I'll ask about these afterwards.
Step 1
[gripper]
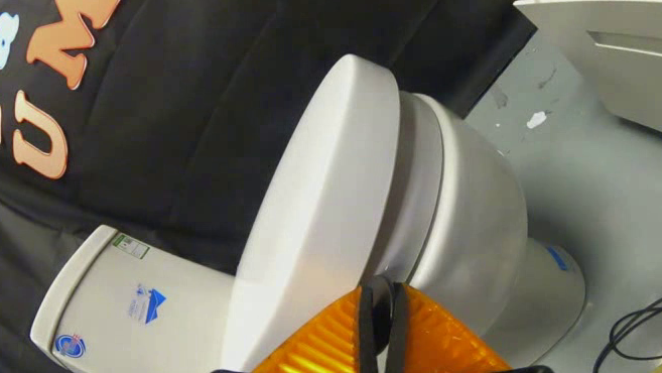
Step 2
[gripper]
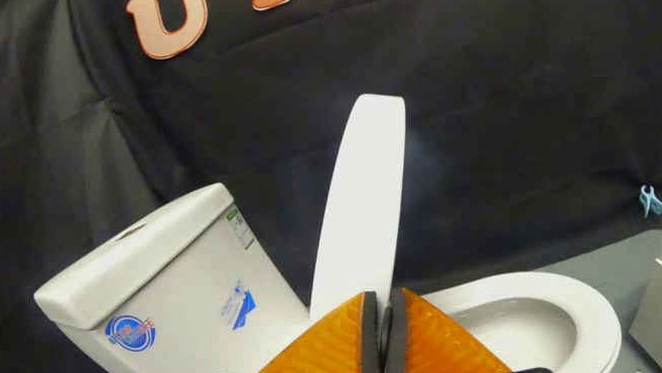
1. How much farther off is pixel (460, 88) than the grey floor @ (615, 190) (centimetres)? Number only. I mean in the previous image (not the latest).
63.5
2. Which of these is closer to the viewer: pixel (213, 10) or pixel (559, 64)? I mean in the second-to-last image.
pixel (559, 64)
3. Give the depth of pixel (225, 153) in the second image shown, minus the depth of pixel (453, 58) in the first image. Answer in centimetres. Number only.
15.7
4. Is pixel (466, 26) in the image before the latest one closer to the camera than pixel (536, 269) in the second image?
yes
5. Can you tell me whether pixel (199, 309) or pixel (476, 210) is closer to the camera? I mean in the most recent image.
pixel (199, 309)
